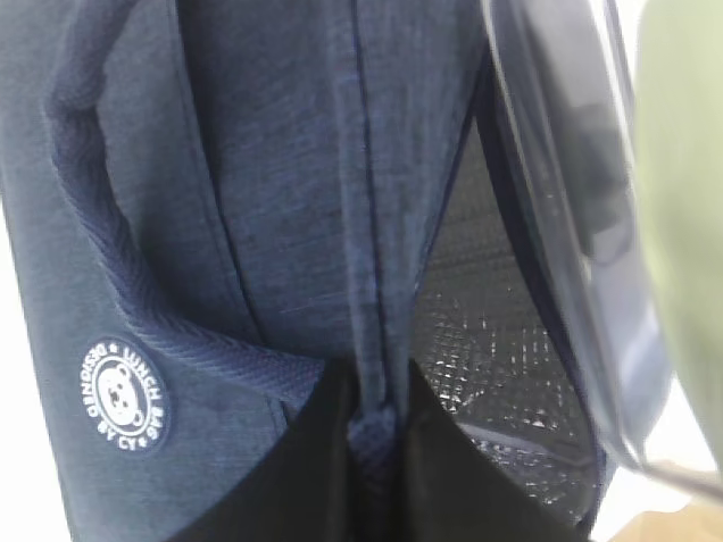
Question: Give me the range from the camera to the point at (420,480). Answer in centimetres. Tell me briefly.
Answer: Roughly 7.6 cm from the viewpoint.

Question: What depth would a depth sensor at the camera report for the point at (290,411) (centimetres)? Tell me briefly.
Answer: 14.5 cm from the camera.

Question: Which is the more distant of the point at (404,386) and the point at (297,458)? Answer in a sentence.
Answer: That's the point at (404,386).

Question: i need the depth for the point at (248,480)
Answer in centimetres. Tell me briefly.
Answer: Close to 7.6 cm.

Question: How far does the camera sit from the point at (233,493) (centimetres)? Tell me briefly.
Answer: Looks like 7.3 cm.

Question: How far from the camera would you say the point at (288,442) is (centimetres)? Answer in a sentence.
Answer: I'd say 8.6 cm.

